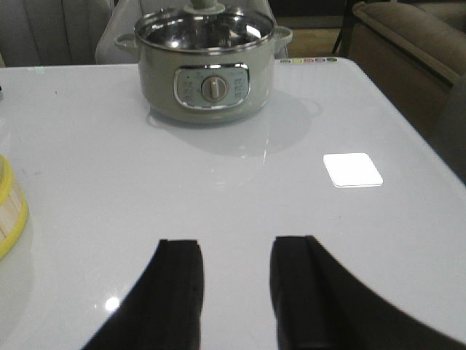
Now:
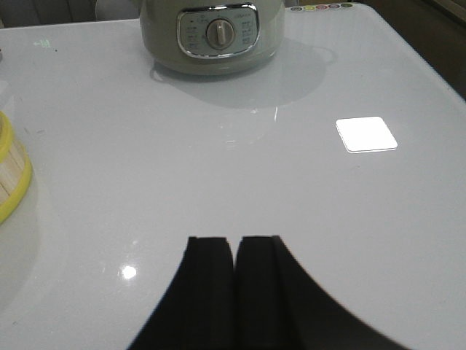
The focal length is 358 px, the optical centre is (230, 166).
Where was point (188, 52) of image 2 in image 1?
[184, 103]
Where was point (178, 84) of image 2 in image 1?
[173, 130]
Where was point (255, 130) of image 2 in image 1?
[244, 178]
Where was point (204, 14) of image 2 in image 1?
[200, 72]
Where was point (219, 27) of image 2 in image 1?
[213, 83]
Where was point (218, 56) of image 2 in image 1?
[212, 107]
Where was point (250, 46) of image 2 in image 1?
[241, 99]
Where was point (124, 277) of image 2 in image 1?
hidden
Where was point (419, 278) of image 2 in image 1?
hidden
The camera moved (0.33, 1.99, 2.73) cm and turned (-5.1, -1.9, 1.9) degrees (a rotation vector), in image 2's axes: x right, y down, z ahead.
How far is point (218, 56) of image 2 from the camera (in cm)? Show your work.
Match in image 1: (212, 107)
Lens distortion: small
Corrected for the turn = (212, 107) rotated by (5.1, 1.9, -1.9) degrees = (221, 74)
Shift in y = 74 - 56 = 18 px
Pixels from centre = 74 - 166 = -92 px
Depth = (focal length × move down - pixels from centre × move ahead) / shift = (358 × 1.99 - (-92) × 2.73) / 18 = (712.42 - (-251.16)) / 18 = 963.58 / 18 = 53.5 cm
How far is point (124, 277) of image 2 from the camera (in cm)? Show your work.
Match in image 1: hidden, so can't triangulate
Depth by eye ≈ 33.5 cm
